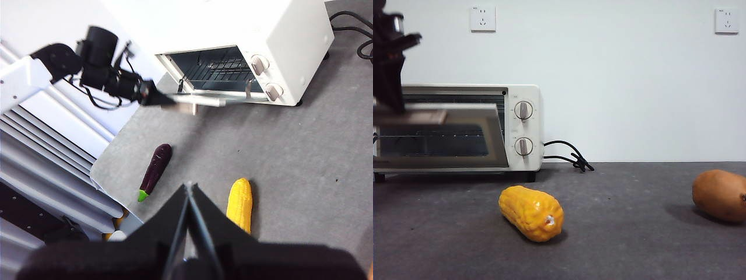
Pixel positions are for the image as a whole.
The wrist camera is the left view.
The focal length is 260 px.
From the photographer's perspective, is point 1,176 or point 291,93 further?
point 1,176

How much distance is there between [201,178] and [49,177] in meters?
1.233

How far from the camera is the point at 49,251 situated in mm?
54

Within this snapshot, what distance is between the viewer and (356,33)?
0.612 m

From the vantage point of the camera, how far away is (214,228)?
0.283ft

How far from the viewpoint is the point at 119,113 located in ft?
5.391

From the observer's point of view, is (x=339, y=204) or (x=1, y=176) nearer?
(x=339, y=204)

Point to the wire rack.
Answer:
(218, 68)

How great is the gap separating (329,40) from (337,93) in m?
0.127

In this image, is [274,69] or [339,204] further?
[274,69]

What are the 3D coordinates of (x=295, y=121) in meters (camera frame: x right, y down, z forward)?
(0.222, -0.038, 0.562)

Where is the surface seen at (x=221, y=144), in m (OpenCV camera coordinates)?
(0.076, 0.014, 0.646)

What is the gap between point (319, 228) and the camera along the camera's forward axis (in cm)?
41.7

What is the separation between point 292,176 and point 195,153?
0.858 ft

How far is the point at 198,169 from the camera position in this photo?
0.643 metres

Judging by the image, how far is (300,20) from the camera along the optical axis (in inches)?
19.15

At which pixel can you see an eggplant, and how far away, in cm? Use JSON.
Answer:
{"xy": [153, 170], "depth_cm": 68.3}

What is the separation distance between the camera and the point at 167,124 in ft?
2.736

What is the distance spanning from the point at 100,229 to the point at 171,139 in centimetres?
130.2
